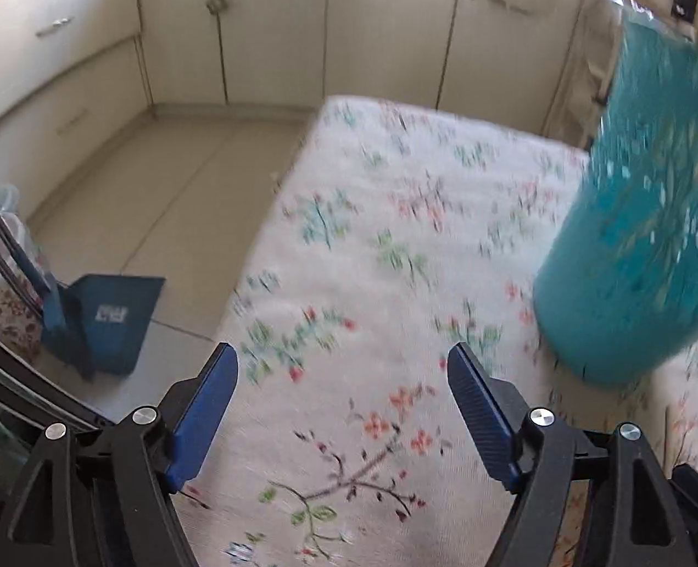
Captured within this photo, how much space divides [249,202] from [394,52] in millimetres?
616

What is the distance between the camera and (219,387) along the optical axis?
0.097m

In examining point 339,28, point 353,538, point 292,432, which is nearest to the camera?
point 353,538

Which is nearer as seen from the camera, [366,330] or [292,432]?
[292,432]

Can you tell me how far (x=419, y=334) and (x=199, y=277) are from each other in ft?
2.123

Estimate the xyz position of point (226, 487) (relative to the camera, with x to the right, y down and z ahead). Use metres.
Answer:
(-0.046, 0.079, 0.107)

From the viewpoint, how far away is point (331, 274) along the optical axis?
0.568ft

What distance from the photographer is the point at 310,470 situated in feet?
0.380

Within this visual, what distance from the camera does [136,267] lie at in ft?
2.268

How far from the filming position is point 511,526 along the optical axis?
4.4 cm

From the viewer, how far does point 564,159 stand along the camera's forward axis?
28.0 centimetres

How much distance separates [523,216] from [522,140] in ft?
0.429

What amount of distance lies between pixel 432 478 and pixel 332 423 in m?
0.047

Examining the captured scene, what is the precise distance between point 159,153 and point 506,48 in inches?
46.02

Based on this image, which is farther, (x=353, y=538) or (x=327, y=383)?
(x=327, y=383)

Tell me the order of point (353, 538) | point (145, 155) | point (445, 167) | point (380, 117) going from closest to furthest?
point (353, 538) → point (445, 167) → point (380, 117) → point (145, 155)

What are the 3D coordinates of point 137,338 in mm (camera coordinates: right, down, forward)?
(-418, 116, 573)

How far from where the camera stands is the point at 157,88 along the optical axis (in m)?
1.010

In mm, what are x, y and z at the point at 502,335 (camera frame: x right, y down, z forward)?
(78, 28, 160)

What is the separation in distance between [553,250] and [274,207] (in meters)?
0.166

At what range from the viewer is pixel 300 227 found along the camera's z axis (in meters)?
0.191

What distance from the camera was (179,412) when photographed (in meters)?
0.074

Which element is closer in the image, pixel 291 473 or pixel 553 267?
pixel 291 473
